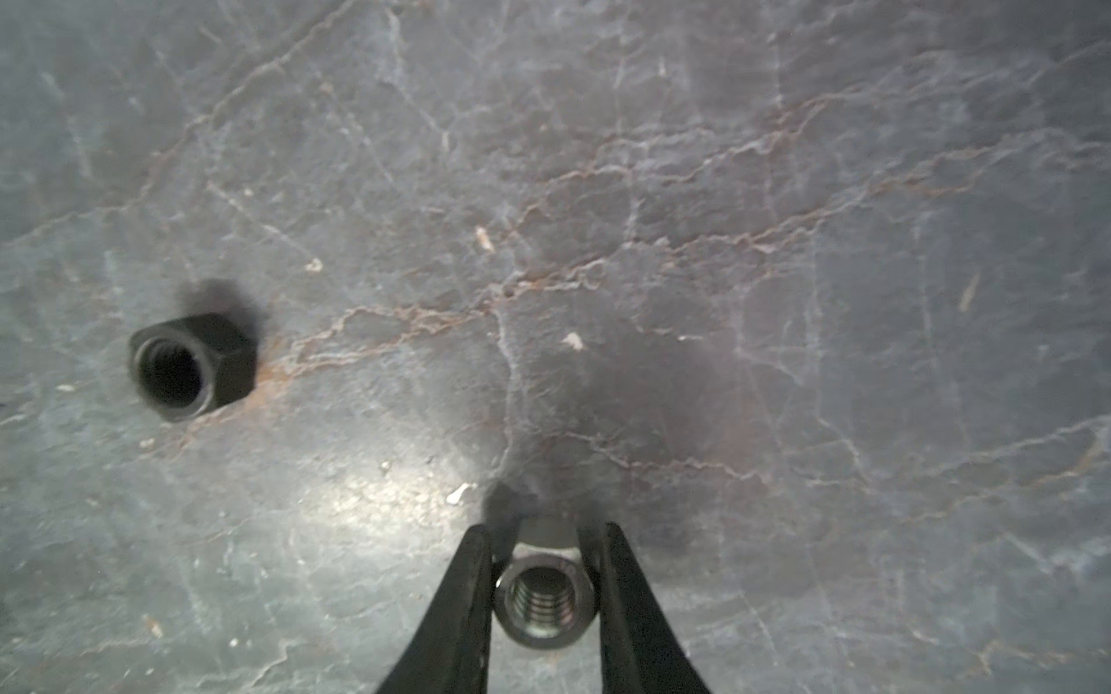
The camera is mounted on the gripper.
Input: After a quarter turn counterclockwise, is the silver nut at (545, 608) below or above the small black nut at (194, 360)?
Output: above
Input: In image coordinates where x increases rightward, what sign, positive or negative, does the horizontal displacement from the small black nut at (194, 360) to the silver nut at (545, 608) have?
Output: positive
